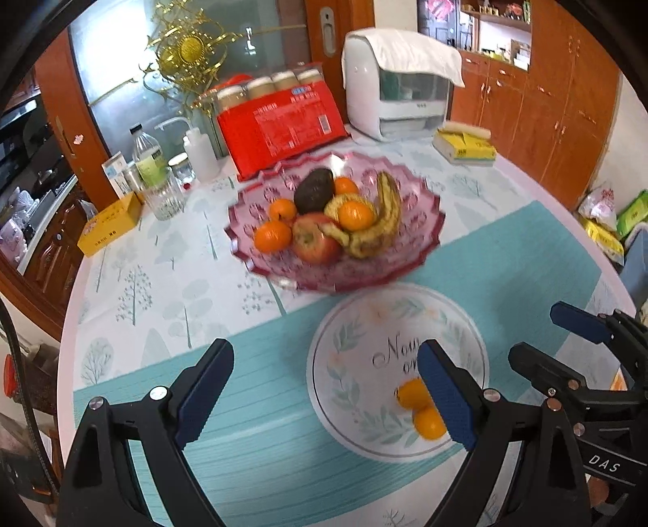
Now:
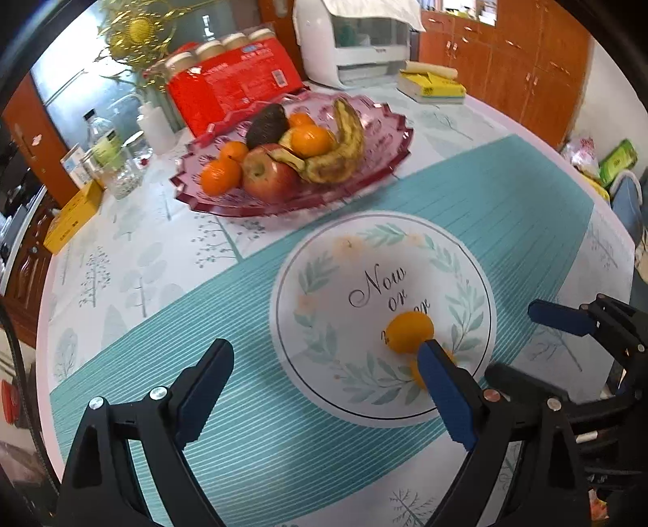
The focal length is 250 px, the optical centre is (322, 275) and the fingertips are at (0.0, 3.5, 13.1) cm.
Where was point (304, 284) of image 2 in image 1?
[338, 344]
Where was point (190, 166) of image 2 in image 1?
[241, 216]
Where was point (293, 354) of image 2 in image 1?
[323, 399]
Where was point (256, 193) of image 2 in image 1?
[304, 258]
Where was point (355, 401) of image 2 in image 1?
[367, 440]
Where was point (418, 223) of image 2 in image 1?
[436, 298]
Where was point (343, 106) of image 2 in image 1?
[386, 180]
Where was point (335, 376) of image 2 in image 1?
[354, 420]
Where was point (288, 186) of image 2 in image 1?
[332, 257]
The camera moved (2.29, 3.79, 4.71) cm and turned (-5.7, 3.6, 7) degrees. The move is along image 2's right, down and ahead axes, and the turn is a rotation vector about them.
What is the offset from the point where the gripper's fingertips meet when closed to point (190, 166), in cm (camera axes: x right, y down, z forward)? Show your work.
Match in image 1: (241, 216)
Lens distortion: too large to triangulate
Depth ≈ 25.1 cm
Right of the camera ≈ -16.0 cm
Down from the camera ≈ -13.1 cm
From the fingertips = (right, down, depth) − fingertips = (-16.0, -13.1, 25.1) − (0.0, 3.5, 13.1) = (-16.0, -16.6, 12.0) cm
Would closing now pinch that exact spot? no
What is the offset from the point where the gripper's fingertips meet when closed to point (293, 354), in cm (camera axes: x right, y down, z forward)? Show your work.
Match in image 1: (323, 399)
Lens distortion: too large to triangulate
Depth ≈ 18.9 cm
Right of the camera ≈ -2.2 cm
Down from the camera ≈ 6.3 cm
From the fingertips = (right, down, depth) − fingertips = (-2.2, 6.3, 18.9) − (0.0, 3.5, 13.1) = (-2.2, 2.8, 5.8) cm
Would closing now pinch that exact spot? no
